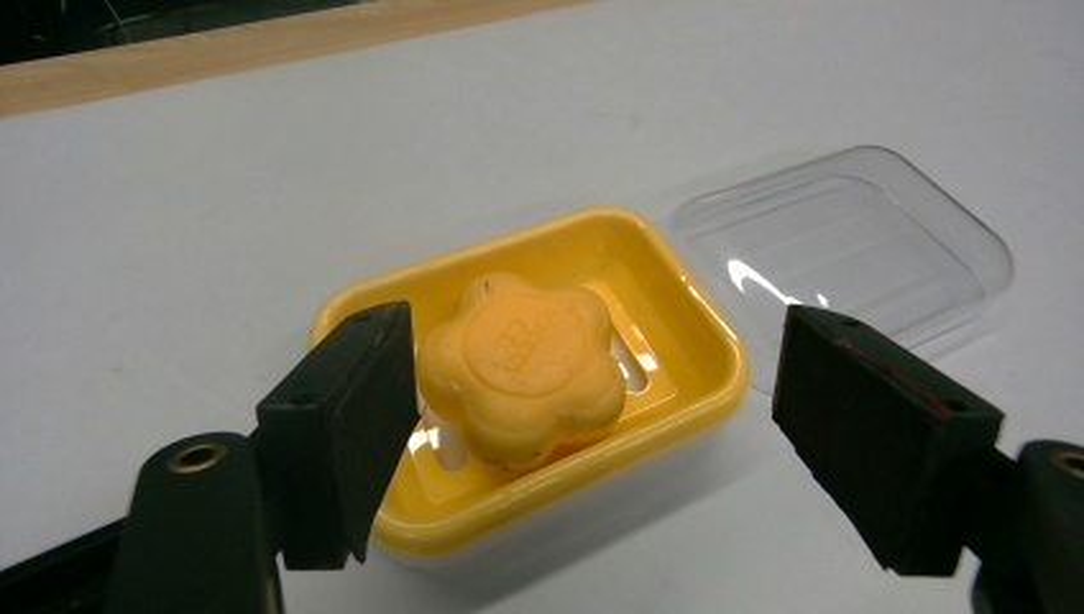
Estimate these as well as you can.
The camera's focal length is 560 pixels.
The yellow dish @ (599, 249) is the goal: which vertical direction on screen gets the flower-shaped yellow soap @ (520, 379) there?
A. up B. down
A.
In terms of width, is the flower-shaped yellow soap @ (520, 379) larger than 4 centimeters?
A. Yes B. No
A.
